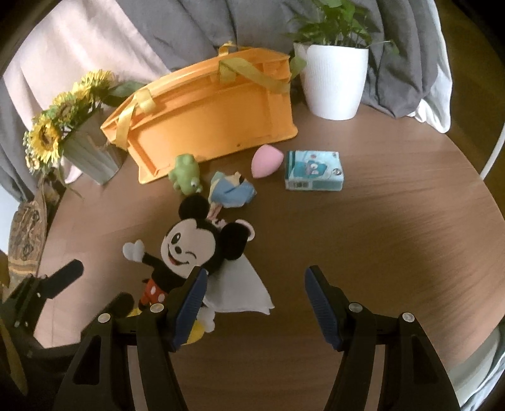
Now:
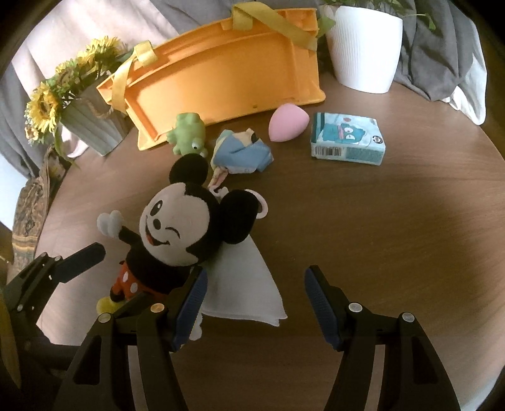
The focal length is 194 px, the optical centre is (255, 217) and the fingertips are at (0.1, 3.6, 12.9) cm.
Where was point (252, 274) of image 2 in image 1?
[246, 281]
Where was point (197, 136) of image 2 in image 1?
[194, 176]
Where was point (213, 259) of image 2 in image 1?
[218, 271]
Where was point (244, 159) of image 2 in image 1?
[235, 197]
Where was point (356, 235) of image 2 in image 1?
[321, 246]
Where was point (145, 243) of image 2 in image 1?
[168, 264]
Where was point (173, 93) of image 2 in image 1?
[169, 135]
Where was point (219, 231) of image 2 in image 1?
[222, 251]
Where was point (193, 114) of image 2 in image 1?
[189, 156]
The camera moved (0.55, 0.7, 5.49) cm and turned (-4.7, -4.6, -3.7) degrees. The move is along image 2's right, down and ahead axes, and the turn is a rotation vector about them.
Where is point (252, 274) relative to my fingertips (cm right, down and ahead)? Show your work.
Same point in image 1: (246, 281)
Lens distortion: too large to triangulate
Estimated depth ≈ 11.7 cm
Right of the camera = (x − centre x) × depth / focal length = (252 − 255) × 11.7 / 194 = -0.2 cm
Down from the camera = (y − centre y) × depth / focal length = (274 − 217) × 11.7 / 194 = 3.4 cm
From the fingertips = (right, down, depth) − fingertips = (-0.2, 3.4, 11.7) − (0.1, 3.6, 12.9) = (-0.3, -0.2, -1.2) cm
Would closing now pinch that exact spot? yes
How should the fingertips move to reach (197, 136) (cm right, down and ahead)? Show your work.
Same point in image 1: (194, 176)
Lens distortion: too large to triangulate
Estimated depth ≈ 19.0 cm
Right of the camera ≈ -6.2 cm
Down from the camera ≈ -8.7 cm
From the fingertips = (right, down, depth) − fingertips = (-6.2, -8.7, 19.0) − (0.1, 3.6, 12.9) = (-6.3, -12.3, 6.1) cm
Would closing now pinch that exact spot? no
